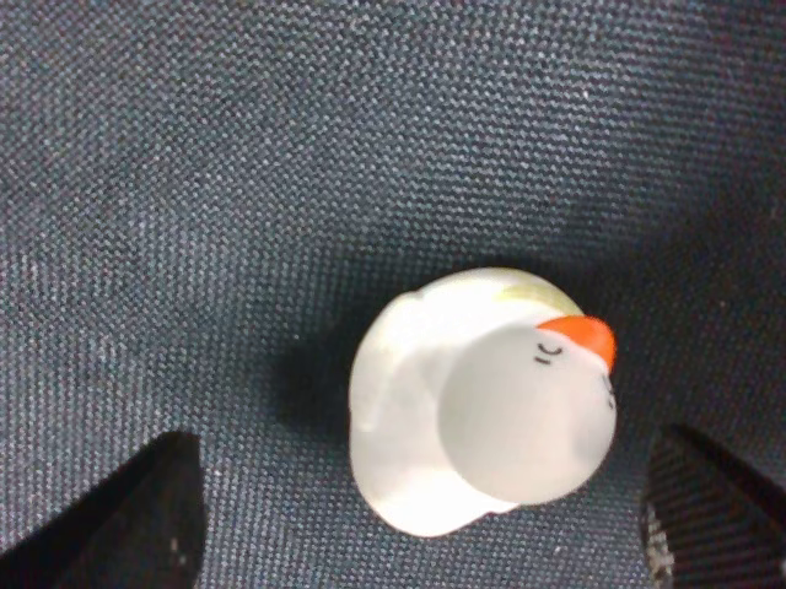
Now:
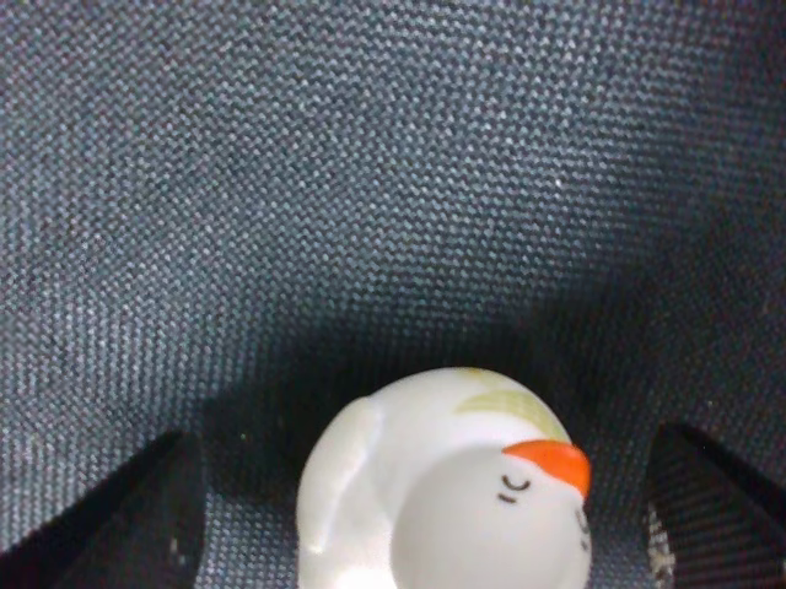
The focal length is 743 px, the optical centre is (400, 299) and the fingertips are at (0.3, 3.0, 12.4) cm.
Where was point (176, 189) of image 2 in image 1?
[239, 104]
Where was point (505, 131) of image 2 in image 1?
[537, 46]
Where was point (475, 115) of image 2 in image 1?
[510, 32]
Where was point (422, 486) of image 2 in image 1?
[464, 360]
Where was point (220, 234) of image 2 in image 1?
[278, 146]
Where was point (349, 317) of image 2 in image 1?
[392, 223]
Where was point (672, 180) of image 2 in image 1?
[689, 94]
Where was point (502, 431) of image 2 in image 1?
[535, 315]
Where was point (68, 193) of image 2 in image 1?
[142, 107]
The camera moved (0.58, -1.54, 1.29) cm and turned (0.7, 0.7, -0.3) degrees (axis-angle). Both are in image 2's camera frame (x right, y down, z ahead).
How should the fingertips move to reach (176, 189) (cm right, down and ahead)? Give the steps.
Match in image 1: (239, 104)
Lens distortion: small
With the camera's turn undone = (239, 104) rotated by (-0.7, -0.7, 0.3) degrees = (231, 112)
Disparity in y = 112 - 189 = -77 px
Pixels from centre = 112 - 299 = -187 px
Depth = (focal length × move down - pixels from centre × move ahead) / disparity = (743 × (-1.54) - (-187) × 1.29) / (-77) = (-1144.22 - (-241.23)) / (-77) = -902.99 / (-77) = 11.7 cm
Right of the camera = (x - centre x) × depth / focal length = (176 - 400) × 11.7 / 743 = -3.5 cm
Down from the camera = (y - centre y) × depth / focal length = (189 - 299) × 11.7 / 743 = -1.7 cm
Offset = (right, down, depth) - fingertips = (-3.5, -1.7, 11.7) - (0.3, 3.0, 12.4) = (-3.8, -4.7, -0.7) cm
Would closing now pinch that exact spot? no
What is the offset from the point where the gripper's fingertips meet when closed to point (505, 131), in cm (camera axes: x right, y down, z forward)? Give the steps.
Match in image 1: (537, 46)
Lens distortion: small
With the camera's turn undone = (537, 46) rotated by (-0.7, -0.7, 0.3) degrees = (528, 57)
Disparity in y = 57 - 131 = -74 px
Pixels from centre = 57 - 299 = -242 px
Depth = (focal length × move down - pixels from centre × move ahead) / disparity = (743 × (-1.54) - (-242) × 1.29) / (-74) = (-1144.22 - (-312.18)) / (-74) = -832.04 / (-74) = 11.2 cm
Right of the camera = (x - centre x) × depth / focal length = (505 - 400) × 11.2 / 743 = 1.6 cm
Down from the camera = (y - centre y) × depth / focal length = (131 - 299) × 11.2 / 743 = -2.5 cm
Offset = (right, down, depth) - fingertips = (1.6, -2.5, 11.2) - (0.3, 3.0, 12.4) = (1.3, -5.5, -1.2) cm
Would closing now pinch that exact spot? no
